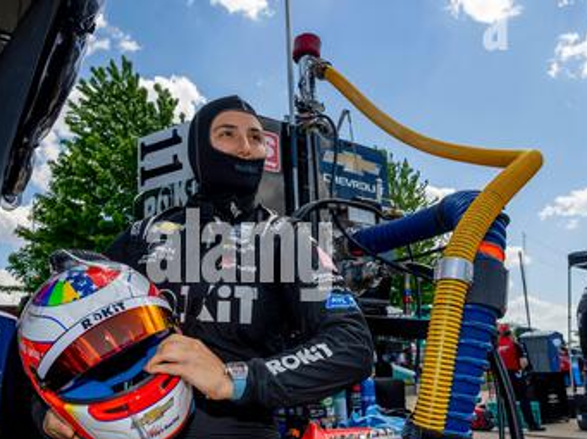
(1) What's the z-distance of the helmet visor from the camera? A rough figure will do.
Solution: ~108 centimeters
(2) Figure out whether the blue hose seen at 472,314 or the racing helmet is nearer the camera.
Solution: The racing helmet
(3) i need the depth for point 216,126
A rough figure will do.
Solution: ~152 centimeters
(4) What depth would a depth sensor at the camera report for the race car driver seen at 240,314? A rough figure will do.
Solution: ~137 centimeters
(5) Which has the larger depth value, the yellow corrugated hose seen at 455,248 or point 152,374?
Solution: The yellow corrugated hose seen at 455,248
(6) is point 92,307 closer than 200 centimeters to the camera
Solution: Yes
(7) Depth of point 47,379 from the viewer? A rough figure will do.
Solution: ~110 centimeters
